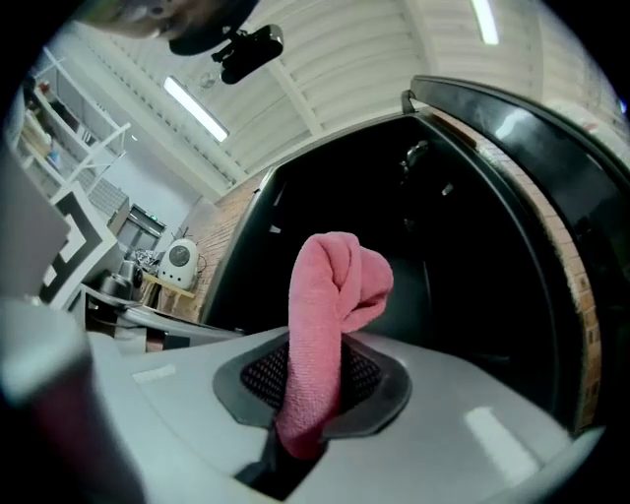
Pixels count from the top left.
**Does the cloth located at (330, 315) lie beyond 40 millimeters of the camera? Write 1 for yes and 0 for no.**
1

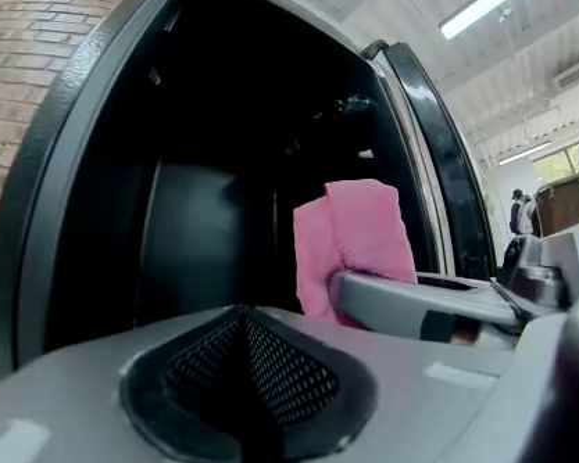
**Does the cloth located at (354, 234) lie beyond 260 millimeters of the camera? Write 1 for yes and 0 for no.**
0

